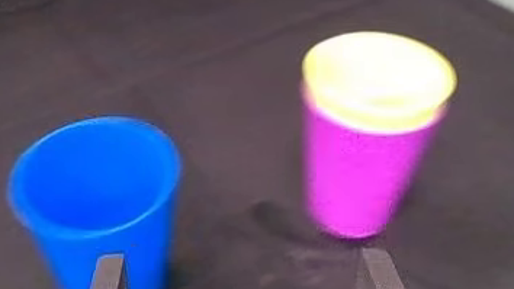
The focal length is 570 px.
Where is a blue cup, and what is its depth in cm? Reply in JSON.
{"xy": [92, 189], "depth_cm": 26.8}
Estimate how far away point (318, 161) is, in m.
0.282
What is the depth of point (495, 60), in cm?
43.6
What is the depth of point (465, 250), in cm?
29.8
